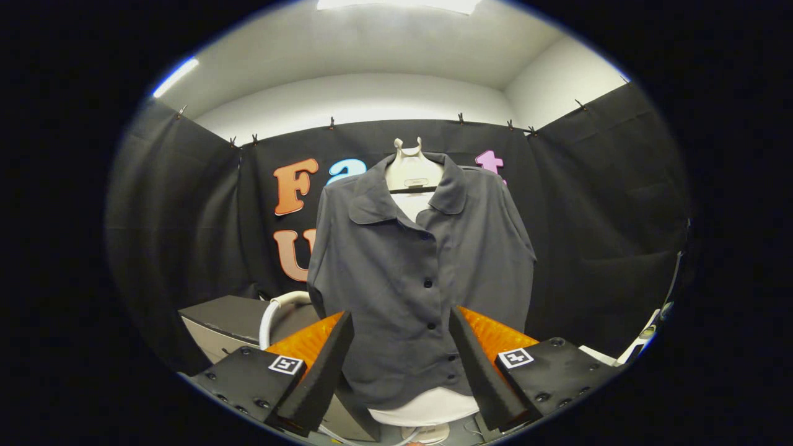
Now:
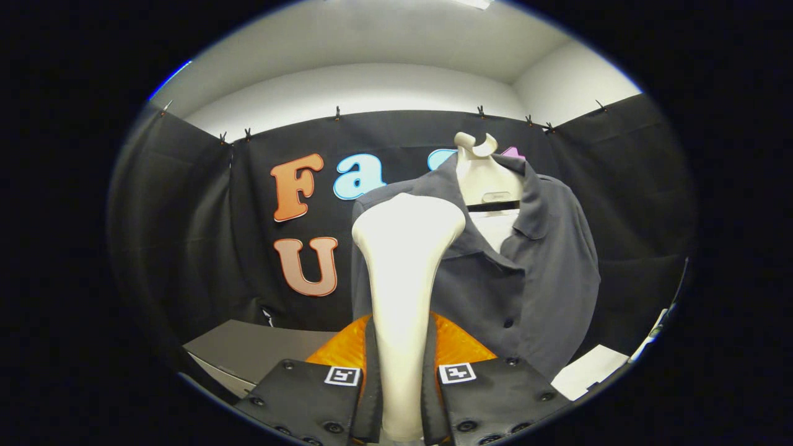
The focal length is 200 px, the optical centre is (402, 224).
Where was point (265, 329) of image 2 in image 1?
[258, 300]
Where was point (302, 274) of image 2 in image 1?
[296, 261]
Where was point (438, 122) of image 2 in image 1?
[419, 130]
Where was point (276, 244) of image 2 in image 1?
[275, 234]
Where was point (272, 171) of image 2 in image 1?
[275, 172]
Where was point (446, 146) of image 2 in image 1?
hidden
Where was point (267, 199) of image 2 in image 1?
[270, 196]
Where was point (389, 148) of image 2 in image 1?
[374, 154]
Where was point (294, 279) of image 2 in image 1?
[289, 266]
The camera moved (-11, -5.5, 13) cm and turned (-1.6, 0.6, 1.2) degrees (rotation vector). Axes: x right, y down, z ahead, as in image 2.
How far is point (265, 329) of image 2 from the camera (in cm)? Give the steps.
Match in image 1: (258, 300)
Lens distortion: too large to triangulate
Depth ≈ 43.6 cm
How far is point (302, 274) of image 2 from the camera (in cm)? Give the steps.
Match in image 1: (296, 261)
Lens distortion: too large to triangulate
Depth ≈ 86.9 cm
